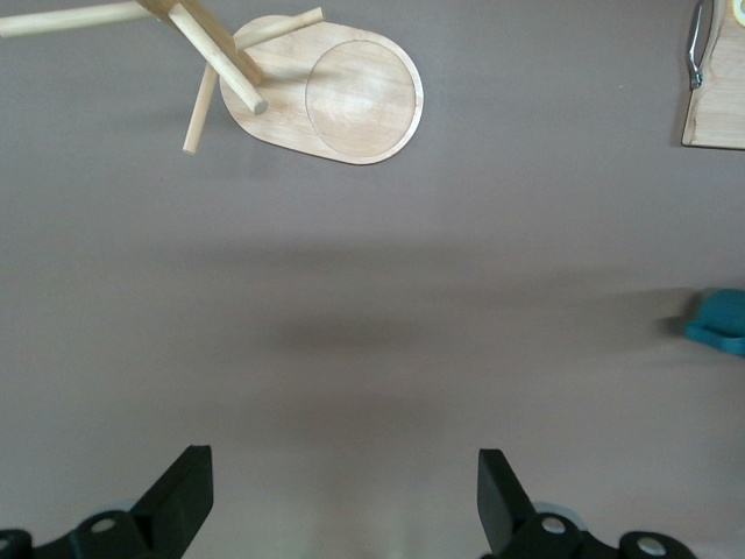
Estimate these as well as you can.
Estimate how far the rack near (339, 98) sits to the left or right of the gripper tips.
Answer:
Left: 0.031 m
In the approach direction, what's the distance between the fingertips and the rack?
Answer:
0.350 m
Where is the rack vertically relative to where my hand is pointing, in the wrist camera image?
Answer:
Up: 0.236 m
